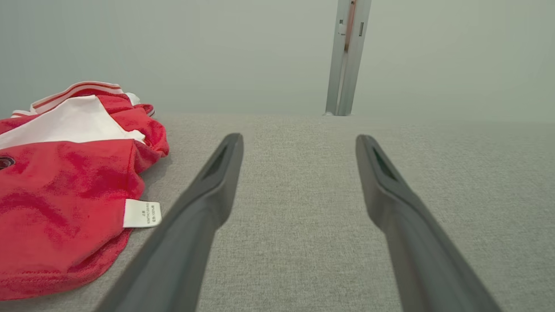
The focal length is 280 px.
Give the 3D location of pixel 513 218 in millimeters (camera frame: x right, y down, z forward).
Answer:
(250, 67, 286)

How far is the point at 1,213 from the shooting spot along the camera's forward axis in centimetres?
22.2

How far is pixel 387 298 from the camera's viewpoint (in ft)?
0.726

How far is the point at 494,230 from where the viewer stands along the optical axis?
27.2 centimetres

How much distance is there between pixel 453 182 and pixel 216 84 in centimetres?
63.2

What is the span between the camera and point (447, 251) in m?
0.063

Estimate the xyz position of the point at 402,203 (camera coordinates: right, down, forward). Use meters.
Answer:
(0.034, 0.013, 0.075)

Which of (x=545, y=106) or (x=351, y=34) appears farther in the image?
(x=545, y=106)

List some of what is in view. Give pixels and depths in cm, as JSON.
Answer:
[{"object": "garment", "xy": [34, 211], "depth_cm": 22.9}]

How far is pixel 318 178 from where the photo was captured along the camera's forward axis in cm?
33.1

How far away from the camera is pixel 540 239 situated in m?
0.263

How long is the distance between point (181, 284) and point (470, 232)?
29.7 cm

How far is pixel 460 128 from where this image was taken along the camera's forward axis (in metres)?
0.478

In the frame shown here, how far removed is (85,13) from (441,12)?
35.69 inches

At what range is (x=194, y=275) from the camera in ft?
0.232

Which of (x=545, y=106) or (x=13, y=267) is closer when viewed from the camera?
(x=13, y=267)

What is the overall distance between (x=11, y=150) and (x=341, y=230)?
1.036 ft

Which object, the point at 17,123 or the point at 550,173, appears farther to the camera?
the point at 550,173
